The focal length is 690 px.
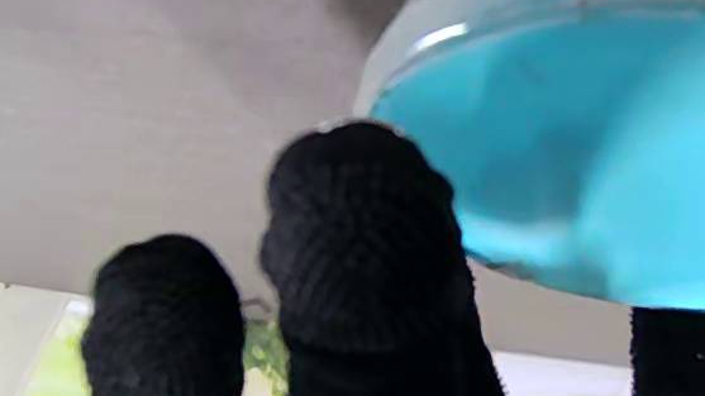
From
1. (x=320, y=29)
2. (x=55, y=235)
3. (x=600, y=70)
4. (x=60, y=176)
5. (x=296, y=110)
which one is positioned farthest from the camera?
(x=55, y=235)

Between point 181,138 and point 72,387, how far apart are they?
13.68 inches

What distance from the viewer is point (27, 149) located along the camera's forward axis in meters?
0.21

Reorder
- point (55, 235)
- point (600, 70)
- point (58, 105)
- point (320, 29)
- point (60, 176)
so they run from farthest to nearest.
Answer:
point (55, 235) > point (60, 176) > point (58, 105) > point (320, 29) > point (600, 70)

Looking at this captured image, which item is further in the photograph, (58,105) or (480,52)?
(58,105)

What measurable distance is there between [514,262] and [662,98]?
0.05 meters

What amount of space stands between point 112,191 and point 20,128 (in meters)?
0.04

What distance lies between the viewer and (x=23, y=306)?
49.9 centimetres

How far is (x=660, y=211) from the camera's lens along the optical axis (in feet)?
0.30

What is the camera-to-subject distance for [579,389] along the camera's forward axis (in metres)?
0.40

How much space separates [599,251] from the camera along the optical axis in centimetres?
10.6

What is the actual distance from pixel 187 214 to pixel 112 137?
55 millimetres

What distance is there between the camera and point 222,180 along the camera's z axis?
0.20 meters

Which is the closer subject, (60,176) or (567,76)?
(567,76)

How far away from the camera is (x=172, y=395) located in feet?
0.30

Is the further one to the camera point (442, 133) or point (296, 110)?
point (296, 110)

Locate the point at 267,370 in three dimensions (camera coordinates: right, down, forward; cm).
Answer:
(-4.9, 10.5, 42.9)

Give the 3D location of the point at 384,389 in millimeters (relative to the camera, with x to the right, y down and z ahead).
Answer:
(4, 20, 73)

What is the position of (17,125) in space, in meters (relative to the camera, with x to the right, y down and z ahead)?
(-0.086, -0.018, 0.197)

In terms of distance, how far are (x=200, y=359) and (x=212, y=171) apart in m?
0.11

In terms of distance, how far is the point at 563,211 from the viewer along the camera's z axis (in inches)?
3.91

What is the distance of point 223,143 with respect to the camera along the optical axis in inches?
7.04
